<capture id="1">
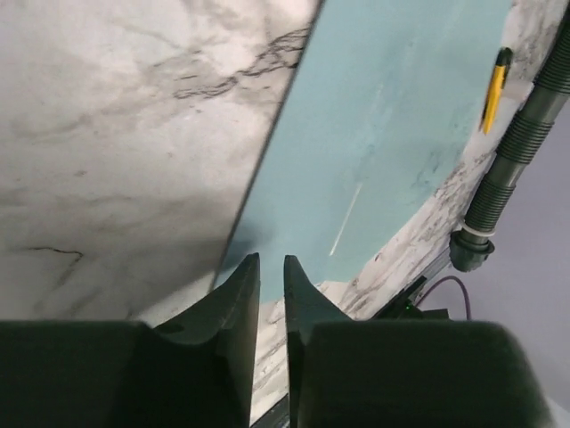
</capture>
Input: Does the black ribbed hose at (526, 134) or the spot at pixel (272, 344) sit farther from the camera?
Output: black ribbed hose at (526, 134)
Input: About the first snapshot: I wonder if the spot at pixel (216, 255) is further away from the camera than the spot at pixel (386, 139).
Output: Nope.
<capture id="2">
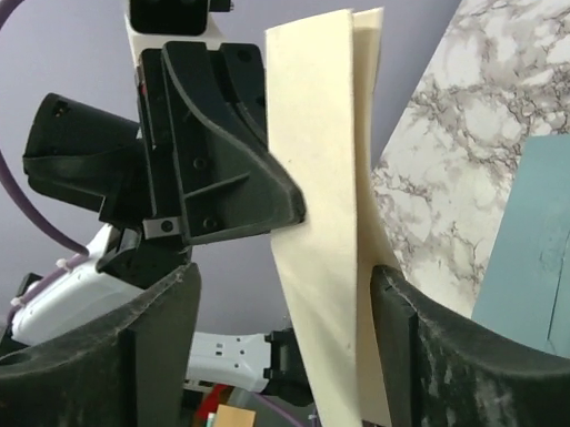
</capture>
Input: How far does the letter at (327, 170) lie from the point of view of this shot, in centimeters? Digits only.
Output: 13.8
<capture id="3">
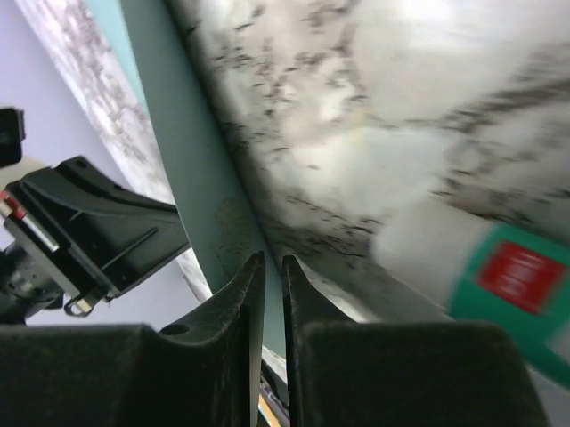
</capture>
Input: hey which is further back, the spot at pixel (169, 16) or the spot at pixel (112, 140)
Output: spot at pixel (112, 140)
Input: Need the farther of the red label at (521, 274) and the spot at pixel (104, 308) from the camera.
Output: spot at pixel (104, 308)
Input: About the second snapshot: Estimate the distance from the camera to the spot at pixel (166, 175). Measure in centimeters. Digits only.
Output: 23.0
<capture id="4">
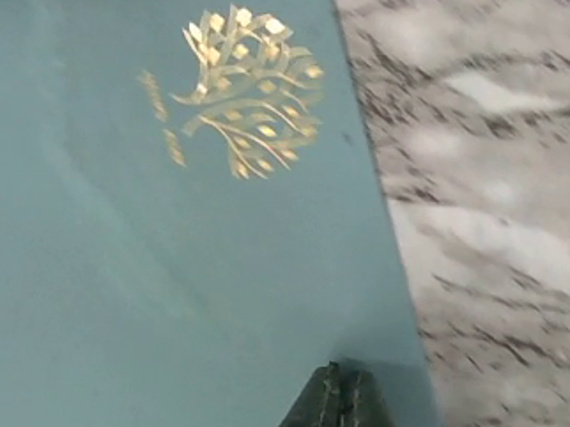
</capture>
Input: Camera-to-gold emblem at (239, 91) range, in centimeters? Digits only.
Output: 14.2
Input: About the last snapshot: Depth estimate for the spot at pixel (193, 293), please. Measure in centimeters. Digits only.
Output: 15.4
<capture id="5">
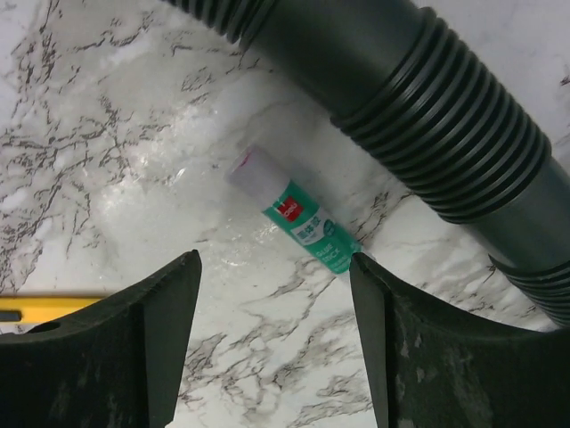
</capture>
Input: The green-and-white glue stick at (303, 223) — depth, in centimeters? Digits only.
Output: 15.3
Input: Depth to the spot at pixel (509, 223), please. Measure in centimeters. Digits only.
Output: 12.1
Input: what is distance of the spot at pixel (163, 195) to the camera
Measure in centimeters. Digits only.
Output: 16.4
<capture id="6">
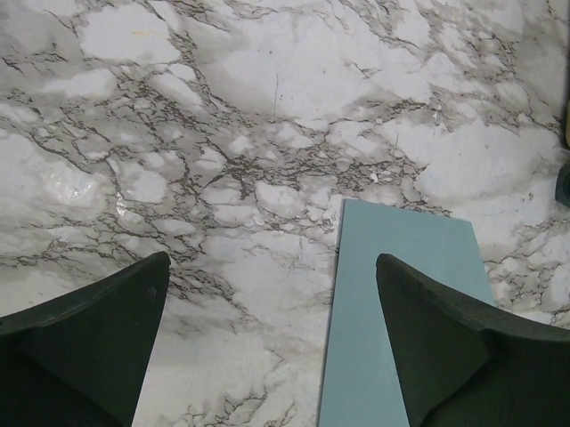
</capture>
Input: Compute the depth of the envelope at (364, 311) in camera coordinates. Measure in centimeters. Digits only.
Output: 28.0
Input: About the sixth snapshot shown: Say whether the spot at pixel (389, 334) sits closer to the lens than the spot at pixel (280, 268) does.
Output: Yep.
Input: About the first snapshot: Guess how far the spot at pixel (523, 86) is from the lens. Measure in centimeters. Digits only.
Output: 33.9
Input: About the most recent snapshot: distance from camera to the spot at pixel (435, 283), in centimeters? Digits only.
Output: 10.8
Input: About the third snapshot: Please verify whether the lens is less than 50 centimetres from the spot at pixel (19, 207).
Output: Yep.
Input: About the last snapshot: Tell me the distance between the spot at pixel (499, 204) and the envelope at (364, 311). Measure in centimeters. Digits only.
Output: 17.7
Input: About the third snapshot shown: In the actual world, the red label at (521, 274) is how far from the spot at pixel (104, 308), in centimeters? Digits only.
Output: 82.3
